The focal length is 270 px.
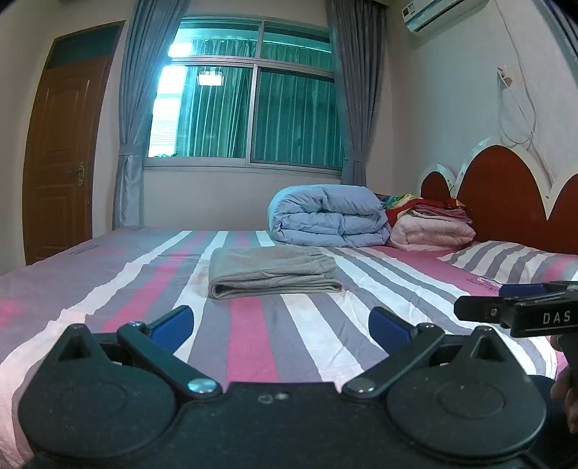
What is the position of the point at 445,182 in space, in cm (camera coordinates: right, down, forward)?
(98.0, -36.9, 140.8)

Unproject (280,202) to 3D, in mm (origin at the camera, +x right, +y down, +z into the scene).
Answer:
(-23, -170, 1134)

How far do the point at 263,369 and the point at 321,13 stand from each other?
272.4 centimetres

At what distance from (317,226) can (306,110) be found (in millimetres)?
1317

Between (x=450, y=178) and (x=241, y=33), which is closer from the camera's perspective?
(x=450, y=178)

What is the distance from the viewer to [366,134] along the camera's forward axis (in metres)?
1.931

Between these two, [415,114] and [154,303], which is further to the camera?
[415,114]

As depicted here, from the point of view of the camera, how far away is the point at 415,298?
526 millimetres

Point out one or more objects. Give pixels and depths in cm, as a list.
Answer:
- striped bed [253,343]: 33.6 cm

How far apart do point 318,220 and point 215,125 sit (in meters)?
1.275

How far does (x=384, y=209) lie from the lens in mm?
1218

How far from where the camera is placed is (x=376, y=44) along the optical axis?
1.817 metres

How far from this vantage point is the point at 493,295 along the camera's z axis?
54.6cm

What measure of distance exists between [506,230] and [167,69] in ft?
8.258

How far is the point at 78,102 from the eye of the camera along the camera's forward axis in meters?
1.464

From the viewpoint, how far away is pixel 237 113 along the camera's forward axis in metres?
1.882

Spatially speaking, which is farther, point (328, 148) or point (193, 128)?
point (328, 148)

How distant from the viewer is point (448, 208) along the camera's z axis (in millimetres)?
1210
